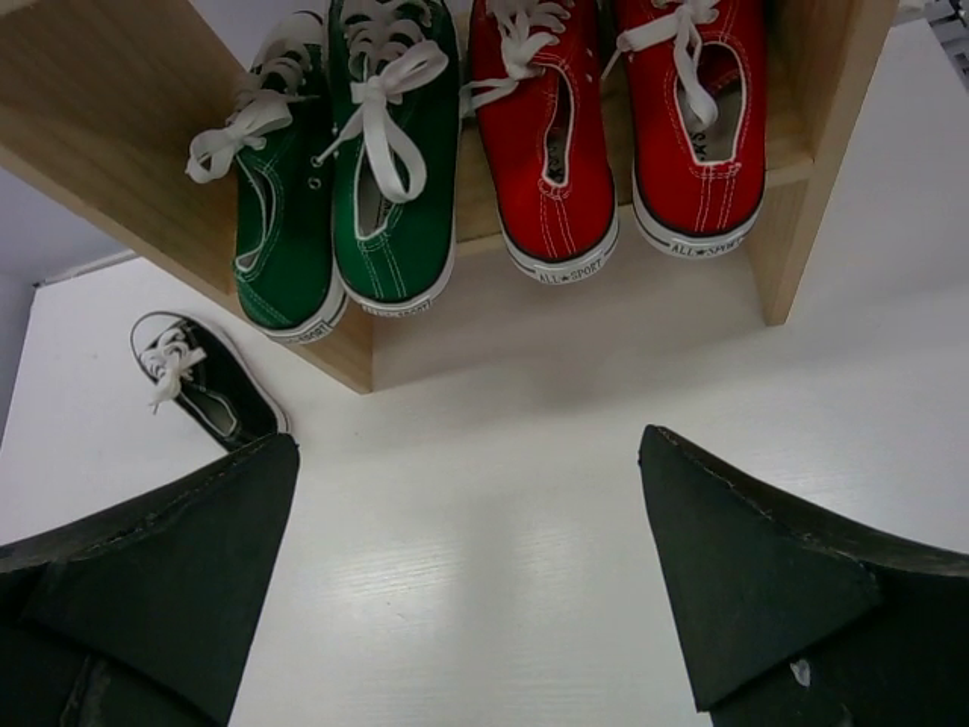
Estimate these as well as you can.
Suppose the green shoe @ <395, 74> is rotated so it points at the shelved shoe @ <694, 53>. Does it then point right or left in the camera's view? Right.
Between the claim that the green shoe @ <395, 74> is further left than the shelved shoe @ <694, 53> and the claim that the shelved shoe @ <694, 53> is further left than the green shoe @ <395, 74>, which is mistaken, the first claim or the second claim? The second claim.
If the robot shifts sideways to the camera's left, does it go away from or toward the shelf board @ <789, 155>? Away from.
